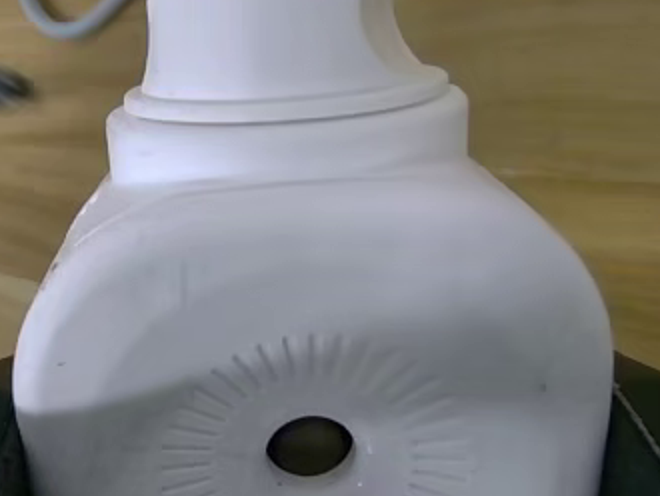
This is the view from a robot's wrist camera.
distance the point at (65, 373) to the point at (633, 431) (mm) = 53
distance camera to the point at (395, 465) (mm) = 77
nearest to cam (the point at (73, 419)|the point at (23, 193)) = point at (73, 419)
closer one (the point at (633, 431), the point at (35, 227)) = point at (633, 431)
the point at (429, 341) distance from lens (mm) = 71
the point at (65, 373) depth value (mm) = 68
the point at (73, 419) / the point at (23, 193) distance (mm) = 308
